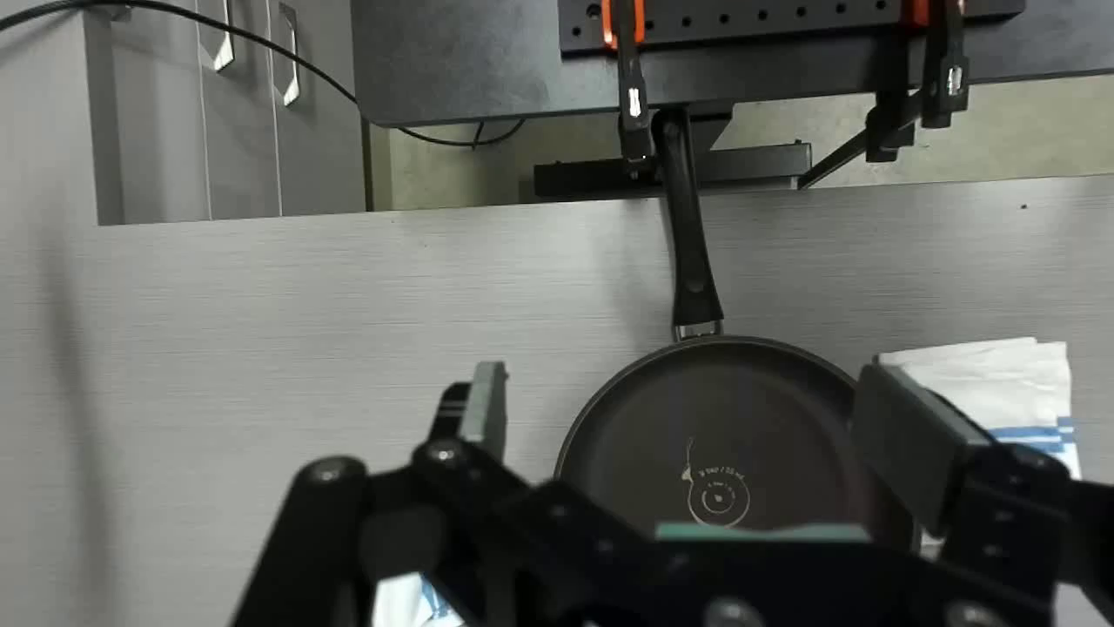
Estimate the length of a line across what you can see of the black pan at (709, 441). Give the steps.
Actual size ≈ 22.3 cm
Opposite edges: (556, 472), (768, 340)
Size in the image = √((768 - 556)² + (472 - 340)²) = 250 px
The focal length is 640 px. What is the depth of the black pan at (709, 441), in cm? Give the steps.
Depth = focal length · actual size / size in the image = 640 · 22.3 / 250 = 57.1 cm
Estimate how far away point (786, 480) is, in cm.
60.9
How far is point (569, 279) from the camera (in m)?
0.62
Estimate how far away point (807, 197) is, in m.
0.59
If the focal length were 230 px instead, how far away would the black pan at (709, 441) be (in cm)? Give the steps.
Depth = focal length · actual size / size in the image = 230 · 22.3 / 250 = 20.5 cm
